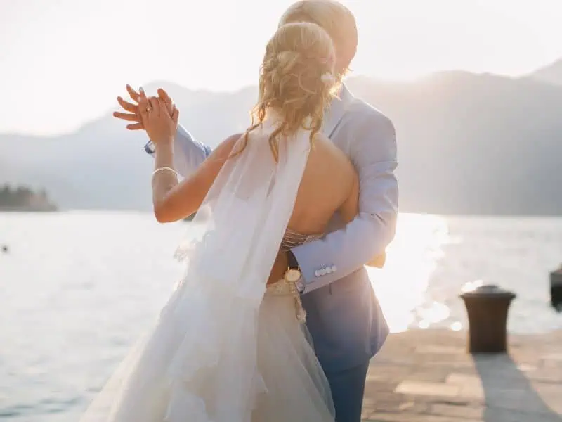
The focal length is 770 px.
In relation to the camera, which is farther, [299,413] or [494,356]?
[494,356]

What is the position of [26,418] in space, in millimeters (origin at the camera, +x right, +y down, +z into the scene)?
(-4737, 3861, 14406)

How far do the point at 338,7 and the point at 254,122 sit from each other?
47 centimetres

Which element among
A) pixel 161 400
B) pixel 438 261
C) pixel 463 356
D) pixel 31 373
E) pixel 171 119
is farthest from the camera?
pixel 438 261

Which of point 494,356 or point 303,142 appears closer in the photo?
point 303,142

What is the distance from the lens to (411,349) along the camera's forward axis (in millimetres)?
8312

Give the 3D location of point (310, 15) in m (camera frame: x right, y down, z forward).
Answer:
(0.09, -0.60, 2.39)

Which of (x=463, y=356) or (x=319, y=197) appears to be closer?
(x=319, y=197)

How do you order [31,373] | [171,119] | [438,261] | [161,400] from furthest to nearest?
[438,261]
[31,373]
[171,119]
[161,400]

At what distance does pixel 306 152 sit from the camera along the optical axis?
2.27 m

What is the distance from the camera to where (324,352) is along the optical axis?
242 cm

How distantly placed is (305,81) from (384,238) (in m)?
0.52

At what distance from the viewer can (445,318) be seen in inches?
1174

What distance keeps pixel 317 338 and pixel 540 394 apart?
173 inches

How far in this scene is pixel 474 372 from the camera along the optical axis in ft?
23.3

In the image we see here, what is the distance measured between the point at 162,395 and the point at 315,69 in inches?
39.7

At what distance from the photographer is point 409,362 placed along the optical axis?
7.62m

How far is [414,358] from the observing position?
309 inches

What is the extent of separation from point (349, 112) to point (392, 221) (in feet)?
1.26

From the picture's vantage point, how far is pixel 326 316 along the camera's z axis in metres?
2.42

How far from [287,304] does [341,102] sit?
26.5 inches

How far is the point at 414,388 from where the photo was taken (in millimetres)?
6492

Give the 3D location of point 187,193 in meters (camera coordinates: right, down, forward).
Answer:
(-0.27, -0.05, 2.27)
